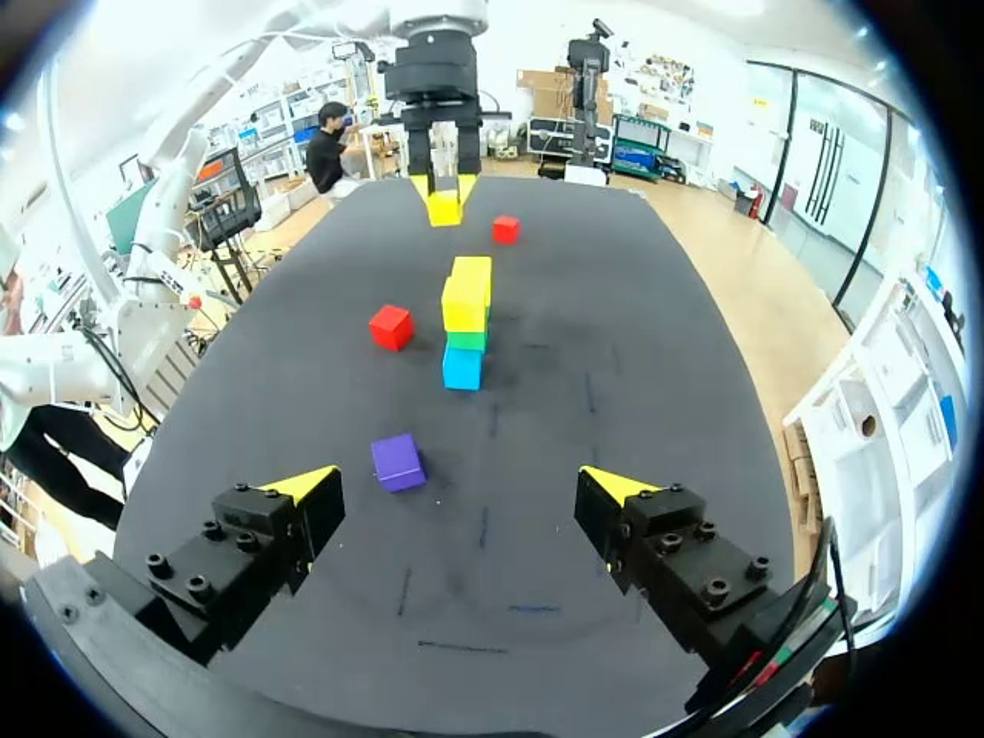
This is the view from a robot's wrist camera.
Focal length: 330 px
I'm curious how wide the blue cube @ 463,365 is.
3.1 centimetres
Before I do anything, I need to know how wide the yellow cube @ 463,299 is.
3.0 centimetres
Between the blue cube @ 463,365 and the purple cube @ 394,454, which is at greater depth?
The blue cube
